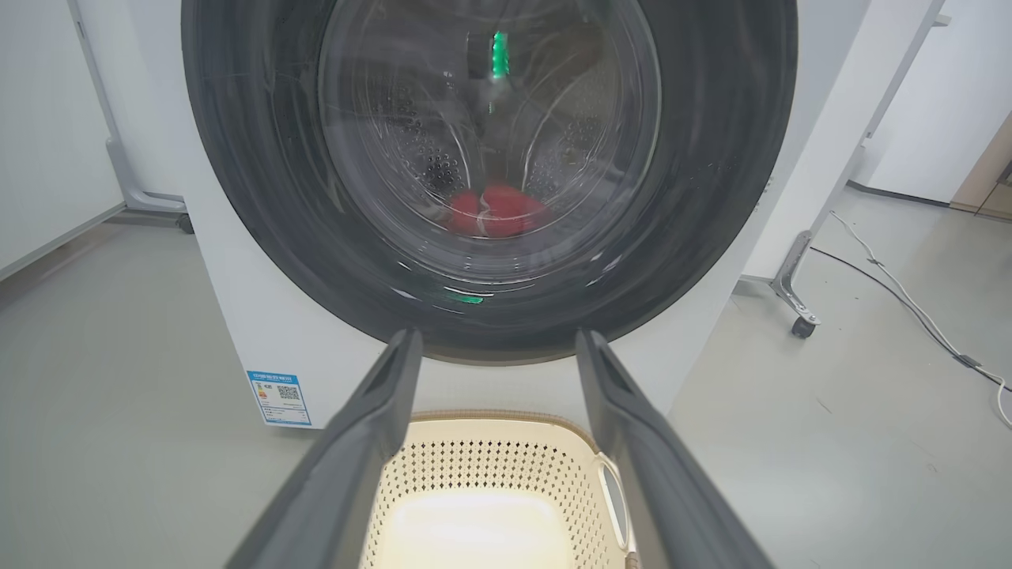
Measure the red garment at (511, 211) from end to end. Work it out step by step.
Real size: about 11.2 cm
Edges: (452, 211), (549, 211)
Size in pixels = 549 - 452 = 97 px
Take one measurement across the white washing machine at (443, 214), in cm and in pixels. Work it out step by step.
Real size: about 56.2 cm
Edges: (190, 214), (768, 214)
Size in pixels = 768 - 190 = 578 px
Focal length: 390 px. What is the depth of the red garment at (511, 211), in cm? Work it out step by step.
Depth = focal length * real size / size in pixels = 390 * 11.2 / 97 = 45.0 cm
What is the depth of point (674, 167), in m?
0.330
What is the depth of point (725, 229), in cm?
34.0
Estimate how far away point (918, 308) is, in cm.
118.8
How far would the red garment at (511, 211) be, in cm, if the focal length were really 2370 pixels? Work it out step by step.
Depth = focal length * real size / size in pixels = 2370 * 11.2 / 97 = 273.6 cm
